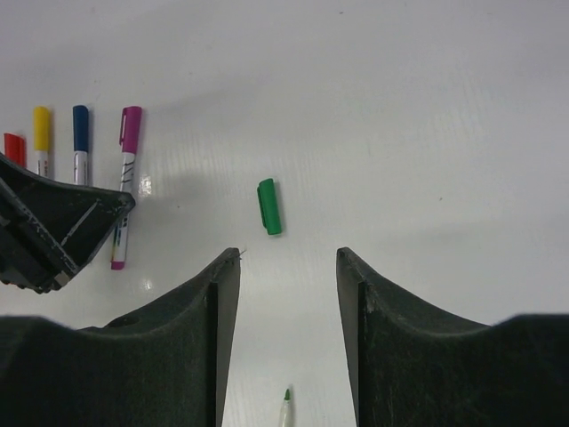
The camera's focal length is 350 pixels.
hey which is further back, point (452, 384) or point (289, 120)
Point (289, 120).
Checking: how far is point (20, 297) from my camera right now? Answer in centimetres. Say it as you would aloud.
Thirty-two centimetres.
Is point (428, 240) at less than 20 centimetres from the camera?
No.
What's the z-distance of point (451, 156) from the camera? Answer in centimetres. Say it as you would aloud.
Twenty-five centimetres.
